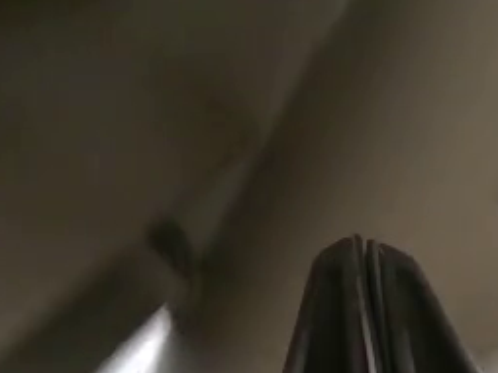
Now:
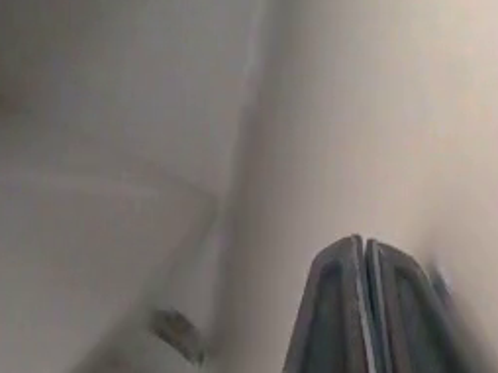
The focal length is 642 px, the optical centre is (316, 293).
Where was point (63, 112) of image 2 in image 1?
out of view
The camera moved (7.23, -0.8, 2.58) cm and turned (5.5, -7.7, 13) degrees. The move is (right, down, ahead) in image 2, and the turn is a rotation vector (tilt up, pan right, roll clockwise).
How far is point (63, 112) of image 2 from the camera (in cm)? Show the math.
Match in image 1: out of view, so can't triangulate
Depth ≈ 53.8 cm
